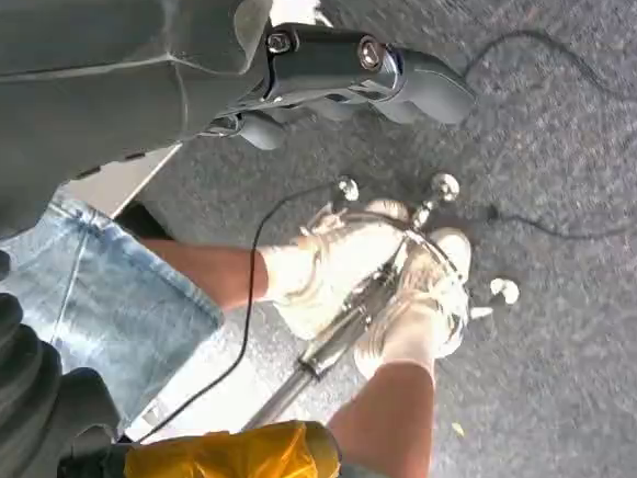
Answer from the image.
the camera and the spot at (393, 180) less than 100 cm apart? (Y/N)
Y
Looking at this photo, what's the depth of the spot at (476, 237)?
82.4 cm
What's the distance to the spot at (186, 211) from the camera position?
127.2 cm
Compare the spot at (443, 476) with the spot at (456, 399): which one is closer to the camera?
the spot at (456, 399)
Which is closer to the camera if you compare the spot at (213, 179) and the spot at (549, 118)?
the spot at (549, 118)
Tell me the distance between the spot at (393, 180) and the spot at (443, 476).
89.1 cm
